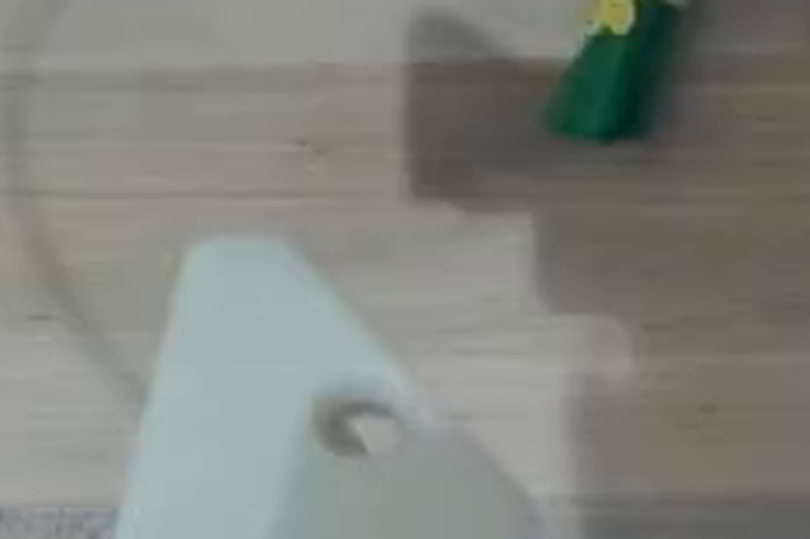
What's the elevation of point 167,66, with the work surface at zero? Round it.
0 cm.
